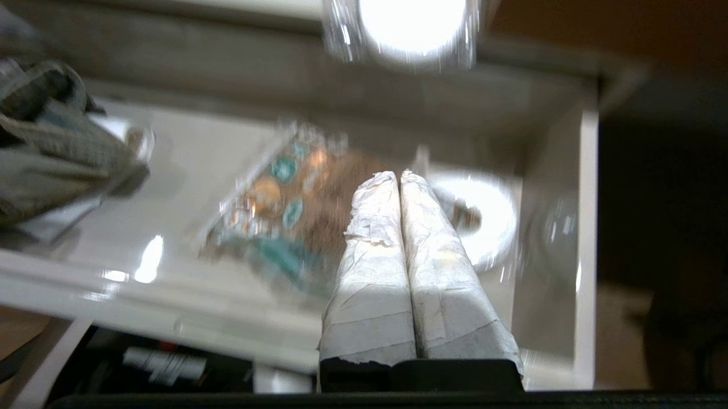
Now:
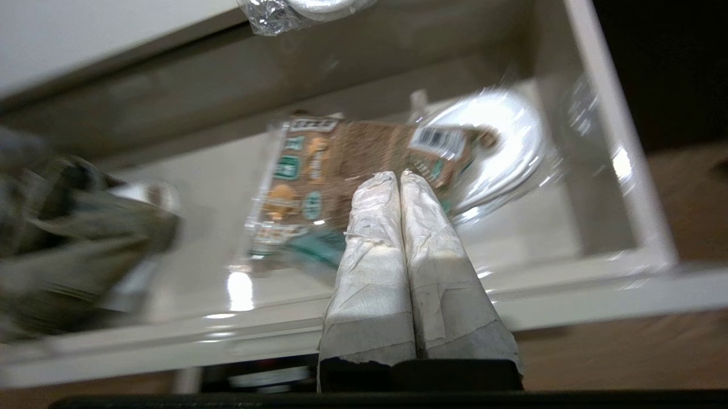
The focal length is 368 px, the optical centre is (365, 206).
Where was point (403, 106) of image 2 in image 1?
[407, 155]
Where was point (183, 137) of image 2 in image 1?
[185, 94]
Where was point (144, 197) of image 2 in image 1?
[123, 136]
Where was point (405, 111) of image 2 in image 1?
[408, 159]
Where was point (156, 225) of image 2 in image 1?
[121, 168]
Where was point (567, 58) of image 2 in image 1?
[561, 181]
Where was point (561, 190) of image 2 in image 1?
[511, 285]
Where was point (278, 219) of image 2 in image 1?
[254, 214]
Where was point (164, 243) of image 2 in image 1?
[114, 187]
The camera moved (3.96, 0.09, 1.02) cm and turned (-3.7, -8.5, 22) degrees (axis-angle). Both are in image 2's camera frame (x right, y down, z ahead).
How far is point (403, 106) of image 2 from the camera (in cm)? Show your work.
Match in image 1: (407, 155)
Lens distortion: small
Without the rotation = (407, 155) rotated by (3.7, 8.5, -22) degrees = (435, 106)
Shift in x = 435 - 403 = 32 px
Pixels from centre = 435 - 365 = 70 px
Depth = (focal length * move right - pixels from centre * move ahead) / shift = (368 * 3.96 - 70 * 1.02) / 32 = (1457.28 - 71.4) / 32 = 1385.88 / 32 = 43.3 cm
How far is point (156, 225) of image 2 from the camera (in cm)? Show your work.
Match in image 1: (121, 168)
Lens distortion: small
Without the rotation = (121, 168) rotated by (3.7, 8.5, -22) degrees = (191, 226)
Shift in x = 191 - 156 = 35 px
Pixels from centre = 191 - 365 = -174 px
Depth = (focal length * move right - pixels from centre * move ahead) / shift = (368 * 3.96 - (-174) * 1.02) / 35 = (1457.28 - (-177.48)) / 35 = 1634.76 / 35 = 46.7 cm
